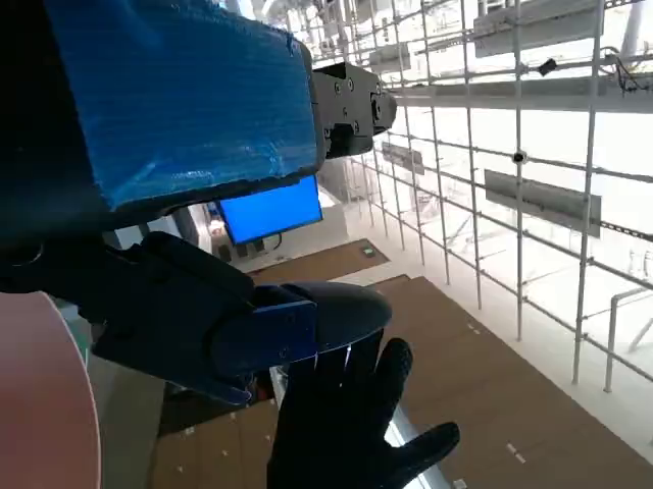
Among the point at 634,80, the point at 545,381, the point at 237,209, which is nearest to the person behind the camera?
the point at 237,209

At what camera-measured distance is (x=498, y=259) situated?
11.877 feet

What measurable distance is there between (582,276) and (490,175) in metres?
1.091

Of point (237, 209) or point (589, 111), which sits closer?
point (237, 209)

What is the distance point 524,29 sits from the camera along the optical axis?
100.64 inches

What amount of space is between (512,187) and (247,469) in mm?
2767

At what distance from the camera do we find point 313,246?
17.292ft

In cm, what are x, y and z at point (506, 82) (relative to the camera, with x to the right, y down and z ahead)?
(131.0, -119.4, 286.7)

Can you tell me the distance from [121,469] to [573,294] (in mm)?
3086

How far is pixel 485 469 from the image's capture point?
2115 mm

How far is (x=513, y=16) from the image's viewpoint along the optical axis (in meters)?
2.610

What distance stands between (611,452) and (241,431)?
81.86 inches

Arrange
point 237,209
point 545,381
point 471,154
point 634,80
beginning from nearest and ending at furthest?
point 237,209
point 634,80
point 545,381
point 471,154

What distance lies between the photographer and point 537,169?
2919 millimetres

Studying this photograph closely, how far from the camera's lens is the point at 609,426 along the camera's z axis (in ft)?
7.547

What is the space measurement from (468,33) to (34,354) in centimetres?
357.3

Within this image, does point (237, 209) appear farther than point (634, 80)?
No

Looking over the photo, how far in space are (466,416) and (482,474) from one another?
37.7 cm

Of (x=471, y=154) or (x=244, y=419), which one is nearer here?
(x=244, y=419)

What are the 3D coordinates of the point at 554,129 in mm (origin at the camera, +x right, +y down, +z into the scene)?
(1541, -789, 2666)

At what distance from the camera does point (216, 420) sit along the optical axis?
2605mm

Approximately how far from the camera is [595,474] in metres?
2.007

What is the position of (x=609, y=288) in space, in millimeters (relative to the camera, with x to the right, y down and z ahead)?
(1892, 278, 2635)
